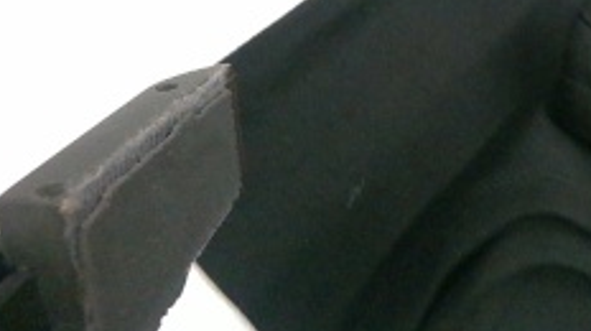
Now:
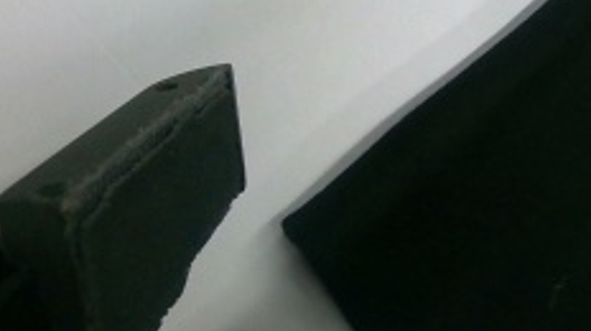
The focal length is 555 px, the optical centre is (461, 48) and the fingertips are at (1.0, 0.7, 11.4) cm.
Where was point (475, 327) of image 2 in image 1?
[279, 225]
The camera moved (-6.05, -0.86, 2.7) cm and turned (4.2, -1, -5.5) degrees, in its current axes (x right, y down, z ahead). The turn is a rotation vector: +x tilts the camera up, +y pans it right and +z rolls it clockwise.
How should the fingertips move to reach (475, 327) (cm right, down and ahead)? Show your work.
In image 1: (279, 225)
Lens distortion: small
Without the rotation = (279, 225) rotated by (-4.2, 1, 5.5) degrees = (267, 251)
Parallax in x = 267 − 475 = -208 px
Pixels from centre = 267 − 461 = -194 px
Depth = (focal length × move right − pixels from centre × move ahead) / parallax = (555 × (-6.05) − (-194) × 2.7) / (-208) = (-3357.75 − (-523.8)) / (-208) = -2833.95 / (-208) = 13.6 cm
Right of the camera = (x − centre x) × depth / focal length = (475 − 461) × 13.6 / 555 = 0.3 cm
Down from the camera = (y − centre y) × depth / focal length = (327 − 48) × 13.6 / 555 = 6.8 cm
Offset = (right, down, depth) − fingertips = (0.3, 6.8, 13.6) − (1.0, 0.7, 11.4) = (-0.7, 6.1, 2.2) cm
Is that point where the fingertips would close? no
